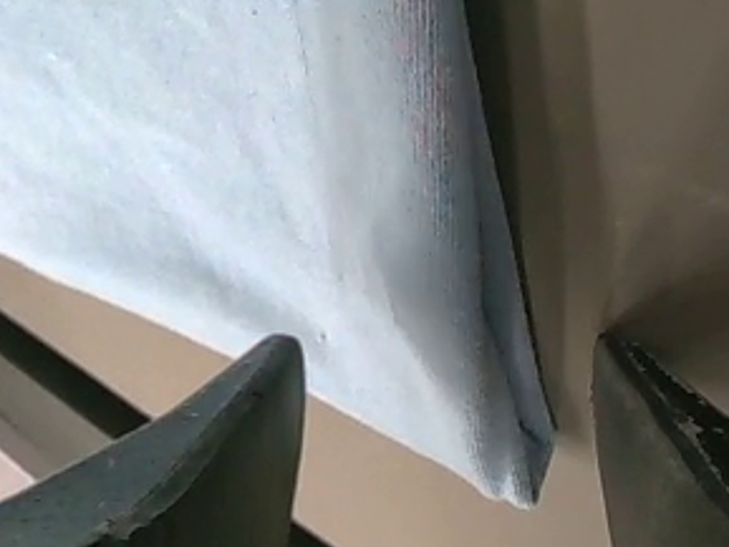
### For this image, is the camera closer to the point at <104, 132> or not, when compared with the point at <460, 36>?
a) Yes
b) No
b) No

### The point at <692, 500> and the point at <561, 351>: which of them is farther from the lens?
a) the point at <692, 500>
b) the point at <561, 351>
b) the point at <561, 351>

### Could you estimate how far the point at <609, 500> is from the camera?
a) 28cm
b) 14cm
b) 14cm

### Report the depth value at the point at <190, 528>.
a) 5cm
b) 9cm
b) 9cm

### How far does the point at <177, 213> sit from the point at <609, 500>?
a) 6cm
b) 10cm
b) 10cm

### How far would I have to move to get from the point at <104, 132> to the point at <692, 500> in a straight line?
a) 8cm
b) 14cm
b) 14cm

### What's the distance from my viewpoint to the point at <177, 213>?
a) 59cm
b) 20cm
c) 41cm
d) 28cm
b) 20cm

